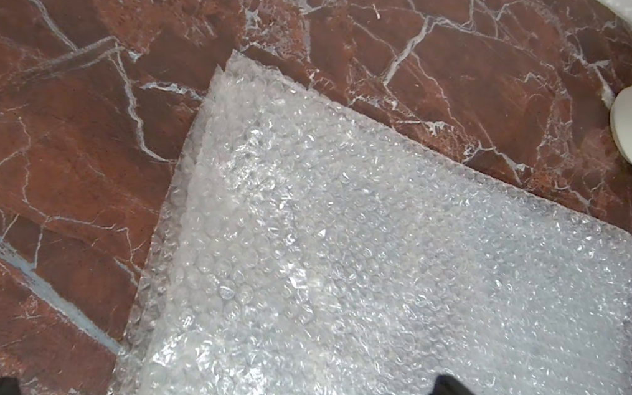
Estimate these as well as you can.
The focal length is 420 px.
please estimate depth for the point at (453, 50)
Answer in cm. Close to 38.2 centimetres.
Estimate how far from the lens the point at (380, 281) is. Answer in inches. 12.3 inches or so.
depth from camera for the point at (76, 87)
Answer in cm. The camera is 21.5 centimetres from the point at (76, 87).
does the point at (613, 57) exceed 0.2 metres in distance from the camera Yes.
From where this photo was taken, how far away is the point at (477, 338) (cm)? Depth: 34.8 centimetres.
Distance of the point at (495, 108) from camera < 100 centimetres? Yes.
